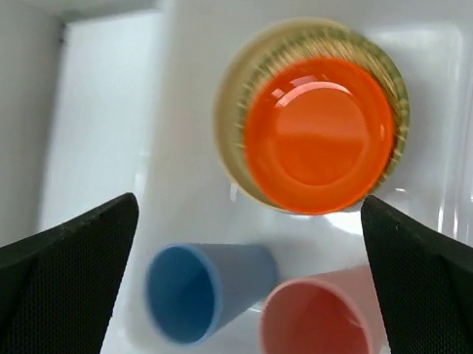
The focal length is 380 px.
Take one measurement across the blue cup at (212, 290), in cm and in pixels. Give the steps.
True size ≈ 7.5 cm
Edge pixels: (212, 244), (212, 334)
Size in pixels = 334 - 244 = 90 px
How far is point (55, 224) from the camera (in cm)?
67.0
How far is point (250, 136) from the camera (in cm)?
41.0
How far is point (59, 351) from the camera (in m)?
0.09
